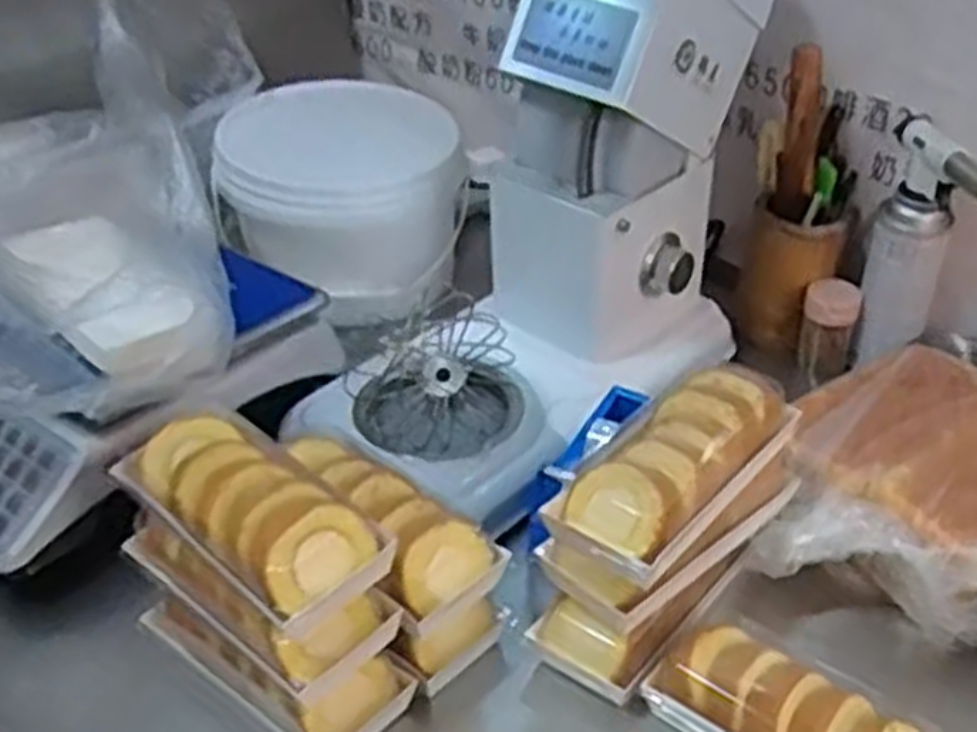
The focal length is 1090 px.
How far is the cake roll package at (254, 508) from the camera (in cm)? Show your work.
Endpoints: (161, 427), (351, 598)
True size ~ 15.7 cm
Size in pixels = sqrt((351 - 161)**2 + (598 - 427)**2) = 256 px
Distance = focal length * true size / size in pixels = 1090 * 15.7 / 256 = 66.8 cm
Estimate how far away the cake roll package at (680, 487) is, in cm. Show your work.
Endpoints: (760, 375), (587, 557)
True size ~ 16.5 cm
Size in pixels = sqrt((760 - 587)**2 + (557 - 375)**2) = 251 px
Distance = focal length * true size / size in pixels = 1090 * 16.5 / 251 = 71.7 cm
